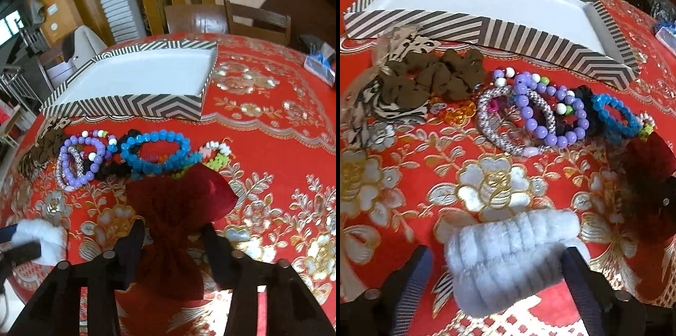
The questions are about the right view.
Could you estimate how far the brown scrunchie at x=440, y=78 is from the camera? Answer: Approximately 0.149m.
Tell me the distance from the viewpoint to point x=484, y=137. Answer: Approximately 0.165m.
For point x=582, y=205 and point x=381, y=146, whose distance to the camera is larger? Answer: Point x=582, y=205.
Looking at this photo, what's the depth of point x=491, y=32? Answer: Approximately 0.188m.
